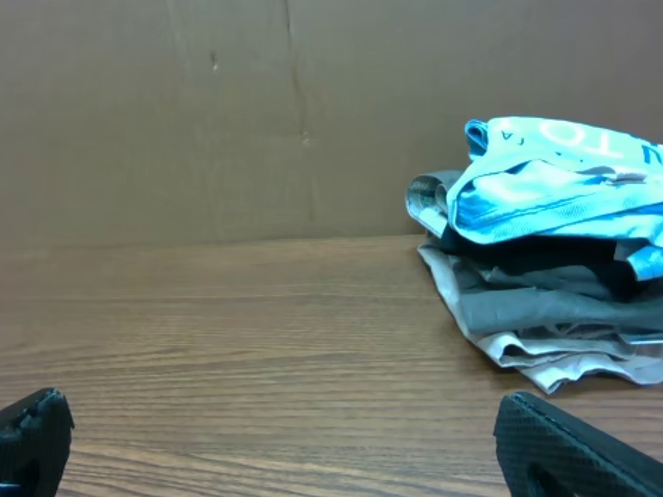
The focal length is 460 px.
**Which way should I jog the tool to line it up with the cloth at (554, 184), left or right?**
right

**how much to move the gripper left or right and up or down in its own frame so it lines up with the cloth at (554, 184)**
19.2cm to the right, then 2.2cm down

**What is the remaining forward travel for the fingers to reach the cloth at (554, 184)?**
24.2cm

